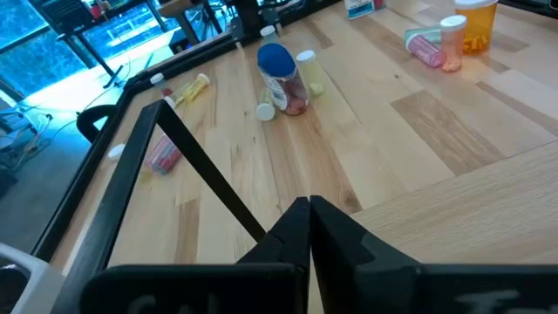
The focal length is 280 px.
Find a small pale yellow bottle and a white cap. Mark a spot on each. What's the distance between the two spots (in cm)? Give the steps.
Small pale yellow bottle: pixel (309, 65), depth ~ 39.2 cm
White cap: pixel (454, 22), depth ~ 31.9 cm
Offset in the image plane ~ 16.2 cm
Depth offset = 39.2 - 31.9 = 7.3 cm
Distance = sqrt(offset in the image plane**2 + depth offset**2) = sqrt(16.2**2 + 7.3**2) = 17.8 cm
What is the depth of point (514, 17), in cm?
38.7
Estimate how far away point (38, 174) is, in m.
2.733
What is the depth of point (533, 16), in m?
0.373
